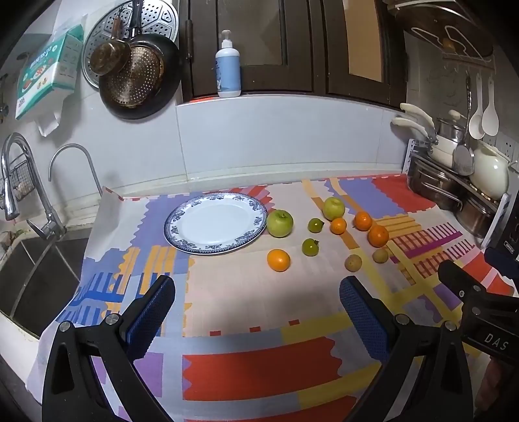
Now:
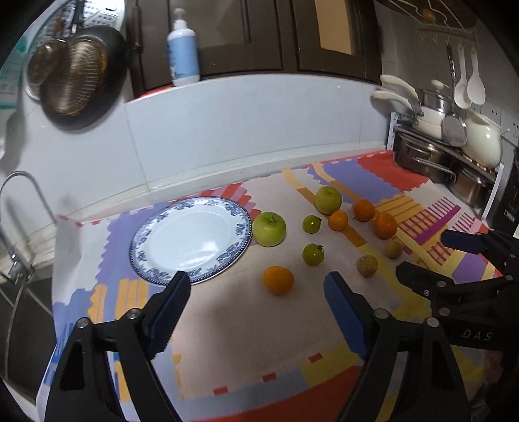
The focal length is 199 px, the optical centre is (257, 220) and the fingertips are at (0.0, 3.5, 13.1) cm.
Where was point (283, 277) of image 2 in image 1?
[282, 259]
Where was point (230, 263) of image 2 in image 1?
[244, 243]
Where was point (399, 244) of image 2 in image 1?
[387, 253]
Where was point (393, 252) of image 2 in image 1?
[380, 258]
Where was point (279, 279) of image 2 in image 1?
[279, 260]
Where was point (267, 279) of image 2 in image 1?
[269, 258]
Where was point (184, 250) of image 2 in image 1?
[210, 230]
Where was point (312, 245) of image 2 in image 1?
[311, 240]
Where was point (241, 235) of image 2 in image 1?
[257, 225]
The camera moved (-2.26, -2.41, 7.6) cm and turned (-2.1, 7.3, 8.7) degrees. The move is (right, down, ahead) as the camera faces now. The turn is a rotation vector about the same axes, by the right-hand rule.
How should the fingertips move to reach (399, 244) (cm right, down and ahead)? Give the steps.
Match in image 1: (387, 253)
Lens distortion: too large to triangulate
Depth: about 23.9 cm
Right of the camera: about 21.0 cm
Down from the camera: about 3.6 cm
Offset = (right, down, depth) - fingertips = (21.0, 3.6, 23.9) - (0.0, 3.5, 13.1) = (21.0, 0.1, 10.8) cm
Is that point where the fingertips would close? no
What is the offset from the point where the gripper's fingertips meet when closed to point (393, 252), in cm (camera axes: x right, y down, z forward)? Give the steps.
Match in image 1: (380, 258)
Lens distortion: too large to triangulate
Depth: about 23.9 cm
Right of the camera: about 19.9 cm
Down from the camera: about 4.6 cm
Offset = (right, down, depth) - fingertips = (19.9, 4.6, 23.9) - (0.0, 3.5, 13.1) = (19.9, 1.1, 10.8) cm
Is that point where the fingertips would close? no
